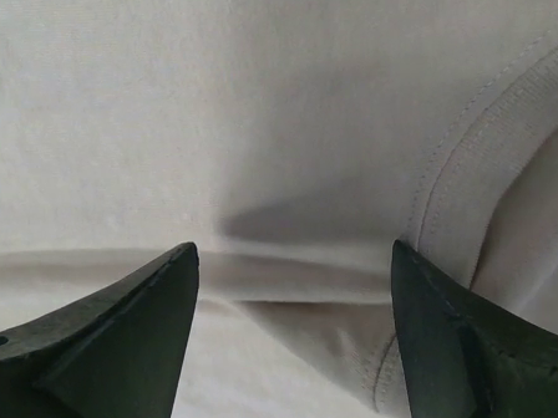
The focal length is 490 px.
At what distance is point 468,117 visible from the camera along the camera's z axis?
11.9 cm

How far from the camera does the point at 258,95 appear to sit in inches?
5.29

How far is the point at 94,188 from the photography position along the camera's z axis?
0.544 ft

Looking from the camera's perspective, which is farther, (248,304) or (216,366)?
(216,366)

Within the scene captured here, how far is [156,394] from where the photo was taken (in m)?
0.11

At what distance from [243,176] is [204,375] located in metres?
0.09

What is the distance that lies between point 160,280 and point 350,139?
6.1 cm

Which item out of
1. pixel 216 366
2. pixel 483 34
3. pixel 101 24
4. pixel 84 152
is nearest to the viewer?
pixel 483 34

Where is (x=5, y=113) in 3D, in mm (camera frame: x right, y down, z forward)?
(-88, -31, 162)

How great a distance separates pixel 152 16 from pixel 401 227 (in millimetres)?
90

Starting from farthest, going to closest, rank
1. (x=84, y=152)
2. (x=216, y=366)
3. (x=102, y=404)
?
(x=216, y=366)
(x=84, y=152)
(x=102, y=404)

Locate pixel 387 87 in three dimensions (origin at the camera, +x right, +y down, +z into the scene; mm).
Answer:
(28, -31, 124)

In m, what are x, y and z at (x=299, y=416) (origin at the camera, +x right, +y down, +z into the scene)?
(0.008, 0.081, 0.192)

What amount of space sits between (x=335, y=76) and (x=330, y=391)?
0.377 feet

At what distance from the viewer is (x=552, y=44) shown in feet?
0.35

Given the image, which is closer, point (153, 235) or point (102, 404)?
point (102, 404)

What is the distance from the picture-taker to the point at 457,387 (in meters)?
0.08

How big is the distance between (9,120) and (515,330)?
159 millimetres

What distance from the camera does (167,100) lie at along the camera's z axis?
5.68 inches

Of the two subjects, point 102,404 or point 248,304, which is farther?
point 248,304

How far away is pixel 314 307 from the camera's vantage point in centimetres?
16.2

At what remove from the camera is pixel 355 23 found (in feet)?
0.39

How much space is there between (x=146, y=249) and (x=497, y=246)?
0.371 feet
